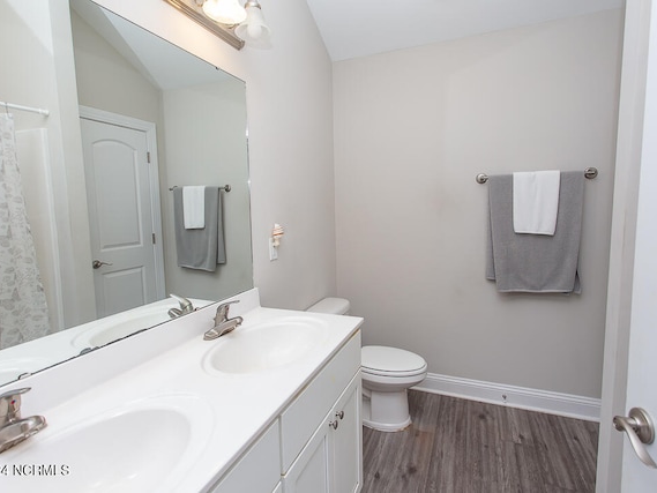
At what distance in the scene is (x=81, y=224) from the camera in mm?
983

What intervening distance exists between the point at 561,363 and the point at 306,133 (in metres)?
2.13

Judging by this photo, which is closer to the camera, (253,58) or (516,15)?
(253,58)

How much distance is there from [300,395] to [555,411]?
202 cm

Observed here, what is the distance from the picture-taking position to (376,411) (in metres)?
2.08

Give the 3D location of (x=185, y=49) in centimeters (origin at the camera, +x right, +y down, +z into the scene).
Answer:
(-54, -74, 131)

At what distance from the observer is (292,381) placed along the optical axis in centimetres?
95

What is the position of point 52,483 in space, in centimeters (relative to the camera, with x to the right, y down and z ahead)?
(-54, 46, 69)

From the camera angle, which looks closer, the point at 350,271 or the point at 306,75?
the point at 306,75

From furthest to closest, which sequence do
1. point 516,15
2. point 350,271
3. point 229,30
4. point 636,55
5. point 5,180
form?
point 350,271
point 516,15
point 229,30
point 636,55
point 5,180

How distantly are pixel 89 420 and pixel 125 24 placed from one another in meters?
1.13

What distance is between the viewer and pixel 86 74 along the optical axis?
3.28ft

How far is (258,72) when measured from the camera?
5.55 ft

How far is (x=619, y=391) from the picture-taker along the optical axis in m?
1.15

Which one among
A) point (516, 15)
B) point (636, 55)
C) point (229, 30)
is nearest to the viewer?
point (636, 55)

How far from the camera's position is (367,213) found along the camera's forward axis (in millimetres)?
2489

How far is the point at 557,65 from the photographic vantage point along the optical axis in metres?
1.96

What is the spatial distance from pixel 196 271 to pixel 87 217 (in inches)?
18.7

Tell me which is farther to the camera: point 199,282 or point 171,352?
point 199,282

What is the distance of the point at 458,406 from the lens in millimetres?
2283

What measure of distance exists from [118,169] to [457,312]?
6.85 feet

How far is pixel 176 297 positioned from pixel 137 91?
72 centimetres

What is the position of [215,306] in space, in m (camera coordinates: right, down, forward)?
(-0.46, 0.25, 1.43)
